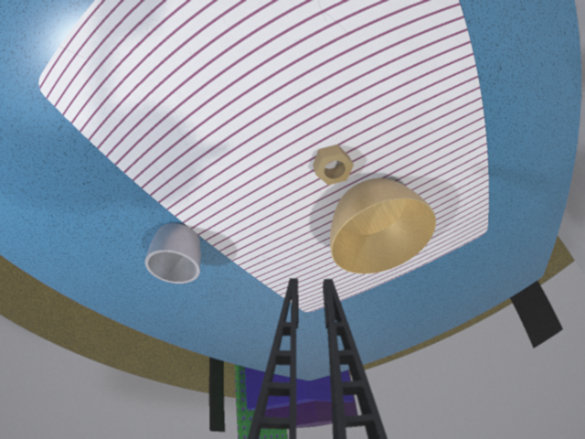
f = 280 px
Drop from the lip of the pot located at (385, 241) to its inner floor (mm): 49 mm
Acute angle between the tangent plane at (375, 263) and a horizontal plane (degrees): 80 deg
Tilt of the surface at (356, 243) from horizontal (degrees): 67 deg
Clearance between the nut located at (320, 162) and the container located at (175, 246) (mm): 152 mm
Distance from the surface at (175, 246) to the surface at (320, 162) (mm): 169 mm
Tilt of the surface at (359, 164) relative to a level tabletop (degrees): 0 deg
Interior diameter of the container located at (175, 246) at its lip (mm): 57 mm
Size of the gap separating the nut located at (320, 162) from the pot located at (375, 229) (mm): 17 mm
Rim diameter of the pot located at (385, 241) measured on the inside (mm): 116 mm
